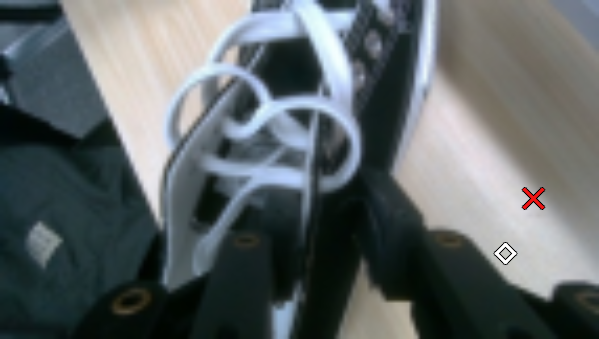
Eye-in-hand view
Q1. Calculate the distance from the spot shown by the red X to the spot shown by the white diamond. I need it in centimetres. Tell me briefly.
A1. Looks like 2.9 centimetres.

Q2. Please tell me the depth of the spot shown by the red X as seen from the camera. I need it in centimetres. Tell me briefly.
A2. That's 14.0 centimetres.

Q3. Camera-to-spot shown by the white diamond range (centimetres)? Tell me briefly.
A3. 14.1 centimetres from the camera.

